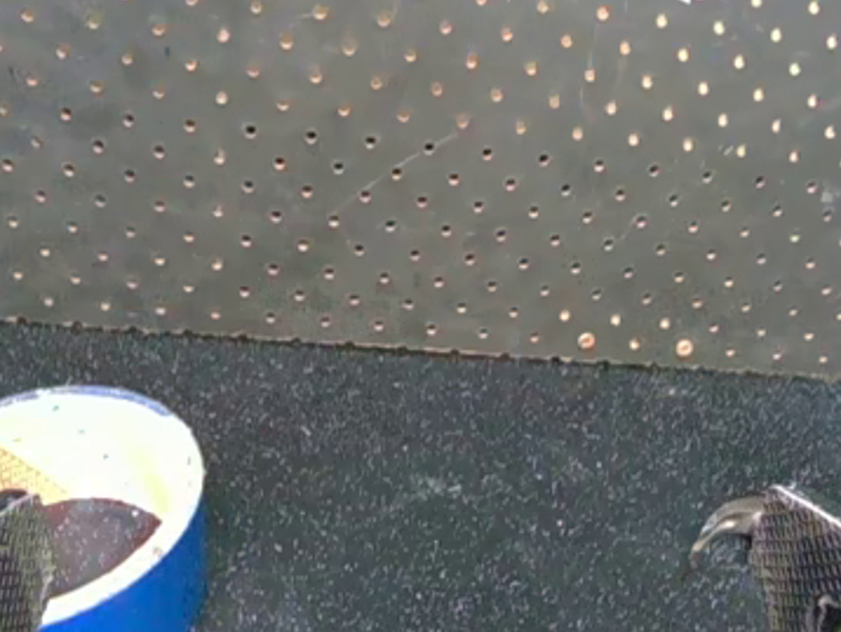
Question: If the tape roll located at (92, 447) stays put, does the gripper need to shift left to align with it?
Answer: Yes

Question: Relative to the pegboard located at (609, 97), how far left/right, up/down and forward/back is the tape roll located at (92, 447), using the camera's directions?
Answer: 18.9 cm left, 13.1 cm down, 6.3 cm back

